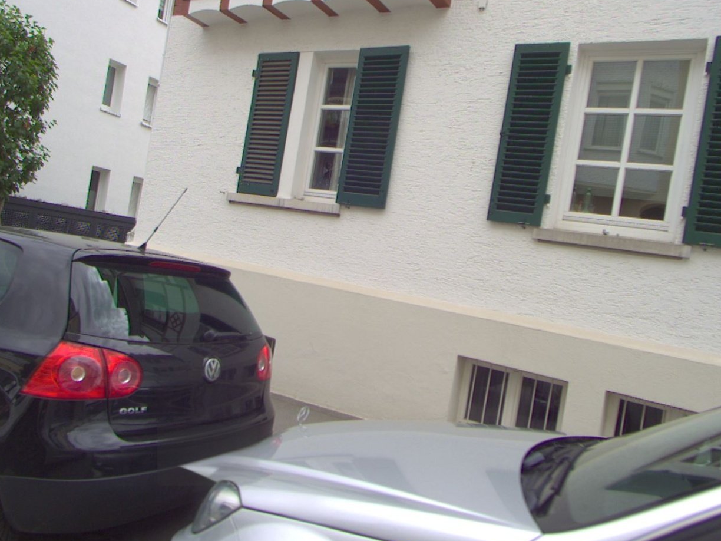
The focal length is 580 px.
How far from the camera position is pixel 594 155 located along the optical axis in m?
5.24

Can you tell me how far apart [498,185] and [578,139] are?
2.65 feet

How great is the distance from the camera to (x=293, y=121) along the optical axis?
21.4 feet

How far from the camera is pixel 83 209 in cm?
1303

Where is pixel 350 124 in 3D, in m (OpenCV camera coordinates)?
(-0.11, -1.47, 6.05)

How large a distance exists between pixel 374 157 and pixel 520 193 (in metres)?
1.54

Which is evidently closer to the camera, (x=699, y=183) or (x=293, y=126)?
(x=699, y=183)

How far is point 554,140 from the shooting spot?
4993 mm

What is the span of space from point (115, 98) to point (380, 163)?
12.2 meters

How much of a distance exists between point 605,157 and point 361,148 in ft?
7.59

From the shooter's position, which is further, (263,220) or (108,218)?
(108,218)

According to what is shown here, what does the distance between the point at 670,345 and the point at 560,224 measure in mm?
1311

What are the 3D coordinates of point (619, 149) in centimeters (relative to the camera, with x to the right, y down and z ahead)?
(230, -103, 516)

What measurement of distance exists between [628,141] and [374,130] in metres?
2.37

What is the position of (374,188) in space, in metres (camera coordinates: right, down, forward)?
(0.14, -0.78, 5.81)

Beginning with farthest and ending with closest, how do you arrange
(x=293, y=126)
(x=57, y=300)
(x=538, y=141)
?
(x=293, y=126) > (x=538, y=141) > (x=57, y=300)

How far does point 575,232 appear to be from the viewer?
194 inches

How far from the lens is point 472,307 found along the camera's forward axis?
5.32m

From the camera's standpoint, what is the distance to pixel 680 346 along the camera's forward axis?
4.51 meters

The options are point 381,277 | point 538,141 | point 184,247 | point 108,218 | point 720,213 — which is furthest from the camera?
point 108,218

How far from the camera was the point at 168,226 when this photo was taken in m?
7.37

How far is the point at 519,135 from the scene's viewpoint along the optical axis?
517 cm

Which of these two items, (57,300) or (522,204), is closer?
(57,300)
